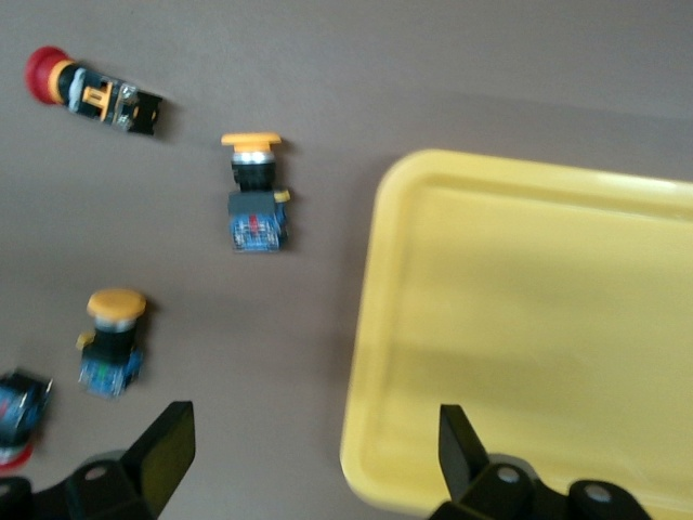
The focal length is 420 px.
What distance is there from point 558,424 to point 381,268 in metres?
0.186

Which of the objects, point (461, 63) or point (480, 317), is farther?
point (480, 317)

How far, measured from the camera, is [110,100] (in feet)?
0.856

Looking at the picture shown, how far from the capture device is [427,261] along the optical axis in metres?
0.301

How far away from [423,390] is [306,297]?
115 millimetres

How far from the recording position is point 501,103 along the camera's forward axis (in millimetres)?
274

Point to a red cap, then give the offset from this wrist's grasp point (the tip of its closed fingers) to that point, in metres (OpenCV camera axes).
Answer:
(43, 74), offset (-0.185, -0.180, 0.102)

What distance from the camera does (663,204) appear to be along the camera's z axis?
0.849 ft

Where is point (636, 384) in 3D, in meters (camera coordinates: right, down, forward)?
(0.210, 0.090, 0.304)

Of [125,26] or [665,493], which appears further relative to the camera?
[665,493]

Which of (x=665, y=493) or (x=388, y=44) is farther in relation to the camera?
(x=665, y=493)

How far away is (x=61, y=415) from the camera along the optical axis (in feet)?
1.188

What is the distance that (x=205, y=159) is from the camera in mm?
302

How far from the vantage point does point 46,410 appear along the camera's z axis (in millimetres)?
362

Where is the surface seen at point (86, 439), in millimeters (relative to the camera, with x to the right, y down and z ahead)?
(-232, 156, 365)

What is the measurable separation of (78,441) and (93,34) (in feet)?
1.090

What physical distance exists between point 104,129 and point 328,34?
176mm

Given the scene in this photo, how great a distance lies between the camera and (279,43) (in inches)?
11.03
